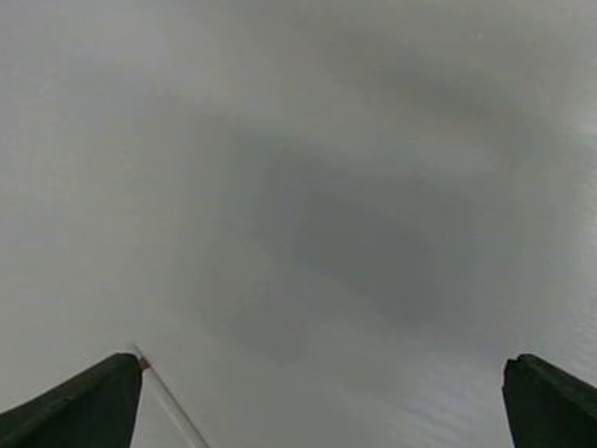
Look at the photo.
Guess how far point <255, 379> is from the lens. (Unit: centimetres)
The camera is 28.8 cm from point <255, 379>.
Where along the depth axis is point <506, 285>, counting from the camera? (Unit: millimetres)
I'd say 244 mm.
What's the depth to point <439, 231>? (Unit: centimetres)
Roughly 25.0 cm.
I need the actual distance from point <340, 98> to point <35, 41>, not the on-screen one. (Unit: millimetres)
They're about 151 mm apart.
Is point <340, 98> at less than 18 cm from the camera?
No
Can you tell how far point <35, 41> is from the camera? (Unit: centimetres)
About 30.3 cm.
